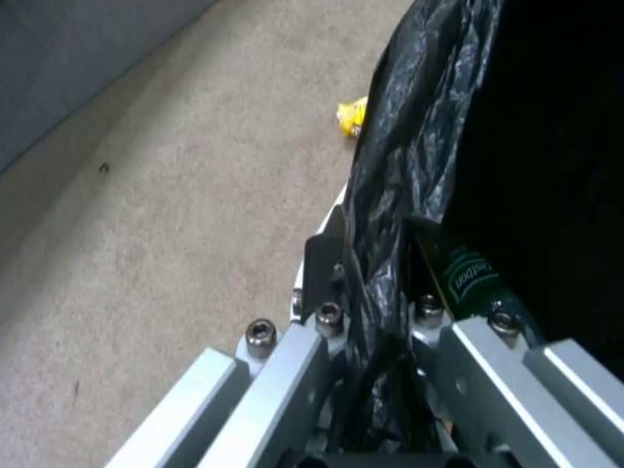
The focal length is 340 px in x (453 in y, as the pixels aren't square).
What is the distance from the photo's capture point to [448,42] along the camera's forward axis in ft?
0.388

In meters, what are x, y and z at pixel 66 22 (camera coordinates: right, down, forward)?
(-0.377, -0.242, 0.503)

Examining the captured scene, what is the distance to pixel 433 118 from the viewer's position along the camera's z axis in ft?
0.384

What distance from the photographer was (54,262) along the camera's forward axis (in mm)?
490

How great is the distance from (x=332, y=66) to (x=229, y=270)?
30.1cm

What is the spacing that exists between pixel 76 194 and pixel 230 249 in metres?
0.283

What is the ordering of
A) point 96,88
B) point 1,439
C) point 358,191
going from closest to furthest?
point 358,191 < point 1,439 < point 96,88

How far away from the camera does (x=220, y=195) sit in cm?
48.8

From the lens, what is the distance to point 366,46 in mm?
558

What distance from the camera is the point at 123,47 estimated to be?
0.582 meters

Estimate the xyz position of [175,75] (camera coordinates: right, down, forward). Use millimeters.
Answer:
(-246, -213, 594)

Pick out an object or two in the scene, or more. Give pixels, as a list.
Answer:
- green-labelled bottle [471, 279]

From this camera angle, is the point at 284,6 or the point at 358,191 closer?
the point at 358,191

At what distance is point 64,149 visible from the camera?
0.566m

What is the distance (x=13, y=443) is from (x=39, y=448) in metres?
0.037

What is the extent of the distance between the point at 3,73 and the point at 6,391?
0.340m

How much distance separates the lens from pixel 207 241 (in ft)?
1.530

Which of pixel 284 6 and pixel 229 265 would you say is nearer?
pixel 229 265
